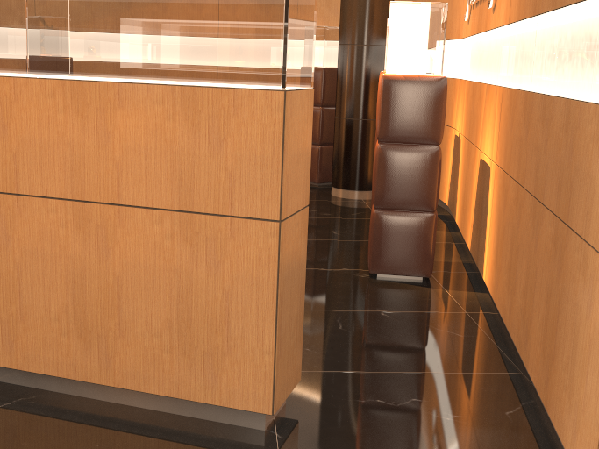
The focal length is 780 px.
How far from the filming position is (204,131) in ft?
10.2

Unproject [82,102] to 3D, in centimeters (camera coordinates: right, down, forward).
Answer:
(-91, -51, 325)

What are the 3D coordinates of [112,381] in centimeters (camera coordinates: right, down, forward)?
(-83, 70, 346)

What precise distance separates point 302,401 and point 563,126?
1.72m

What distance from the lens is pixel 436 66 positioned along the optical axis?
5.47 m

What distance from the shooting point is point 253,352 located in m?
3.24

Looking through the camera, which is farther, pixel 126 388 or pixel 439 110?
pixel 439 110

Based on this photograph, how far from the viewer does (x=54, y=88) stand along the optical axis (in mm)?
3271

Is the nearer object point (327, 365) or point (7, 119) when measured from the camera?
point (7, 119)

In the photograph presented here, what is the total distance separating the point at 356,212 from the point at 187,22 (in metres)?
5.40

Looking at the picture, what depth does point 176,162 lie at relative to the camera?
318 centimetres

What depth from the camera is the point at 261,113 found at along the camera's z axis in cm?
303

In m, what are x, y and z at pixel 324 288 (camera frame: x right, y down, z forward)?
(0.17, 0.45, 5.47)

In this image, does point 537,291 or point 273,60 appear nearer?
point 273,60

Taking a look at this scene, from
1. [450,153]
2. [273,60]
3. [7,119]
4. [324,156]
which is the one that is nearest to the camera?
[273,60]

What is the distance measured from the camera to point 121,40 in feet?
10.3

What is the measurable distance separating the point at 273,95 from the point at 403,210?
2836mm

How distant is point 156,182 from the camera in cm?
322

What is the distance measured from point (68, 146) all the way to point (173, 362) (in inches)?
40.5

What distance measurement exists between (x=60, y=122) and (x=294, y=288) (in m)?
1.23

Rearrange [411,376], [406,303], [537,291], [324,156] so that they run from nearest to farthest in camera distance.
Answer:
[537,291]
[411,376]
[406,303]
[324,156]

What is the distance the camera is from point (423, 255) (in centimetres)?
571

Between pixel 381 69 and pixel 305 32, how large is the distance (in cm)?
584
